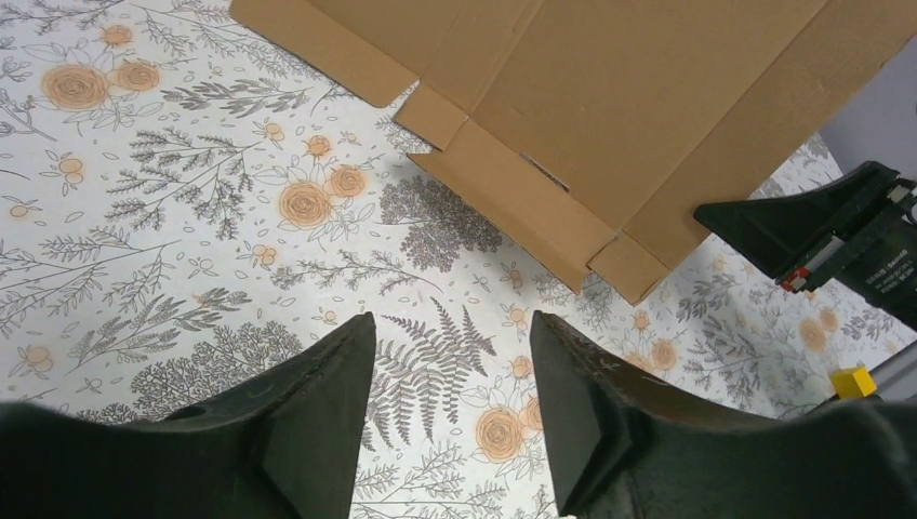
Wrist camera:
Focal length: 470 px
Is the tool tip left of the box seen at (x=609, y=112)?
yes

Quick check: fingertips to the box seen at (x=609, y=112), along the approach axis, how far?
~26.8 centimetres

